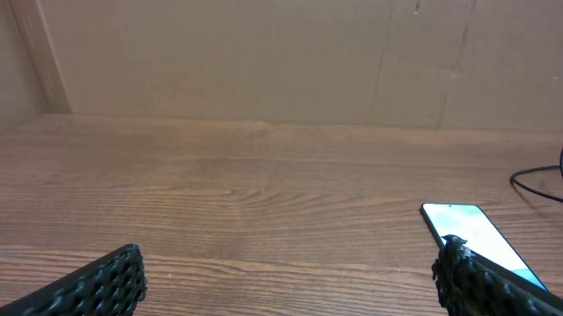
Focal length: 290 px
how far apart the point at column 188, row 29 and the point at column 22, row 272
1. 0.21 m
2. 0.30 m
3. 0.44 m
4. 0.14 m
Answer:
3. 0.44 m
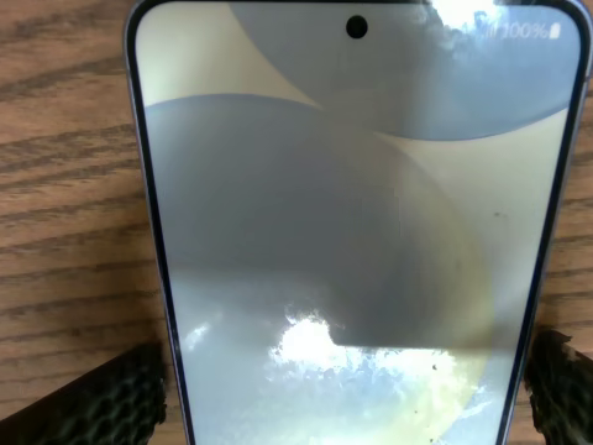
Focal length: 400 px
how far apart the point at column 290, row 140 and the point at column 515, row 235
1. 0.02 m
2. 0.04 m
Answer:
2. 0.04 m
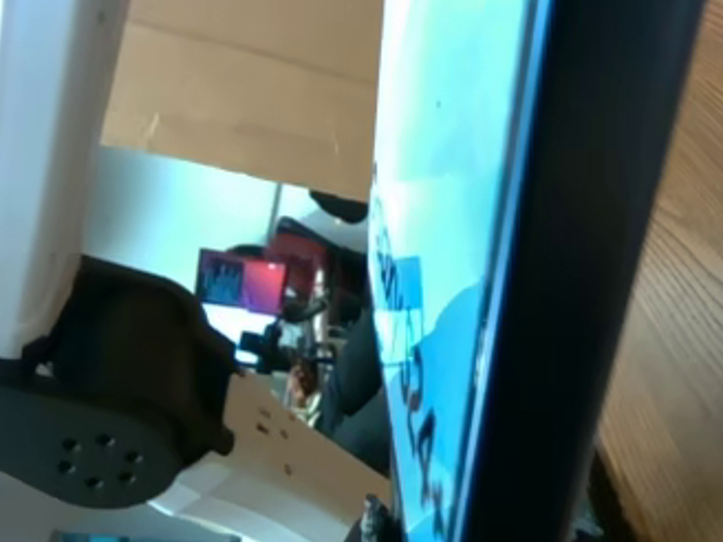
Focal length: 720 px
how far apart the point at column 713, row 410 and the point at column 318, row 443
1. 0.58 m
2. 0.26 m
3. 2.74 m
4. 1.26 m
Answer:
2. 0.26 m
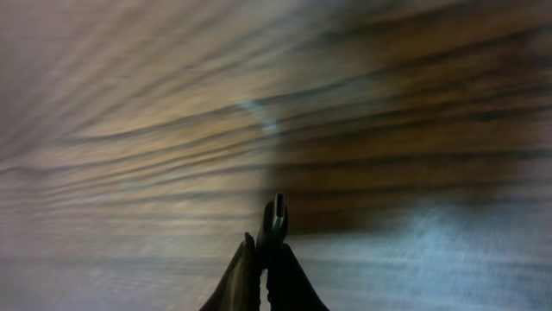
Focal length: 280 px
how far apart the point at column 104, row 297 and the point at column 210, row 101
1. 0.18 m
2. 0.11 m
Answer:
1. 0.18 m
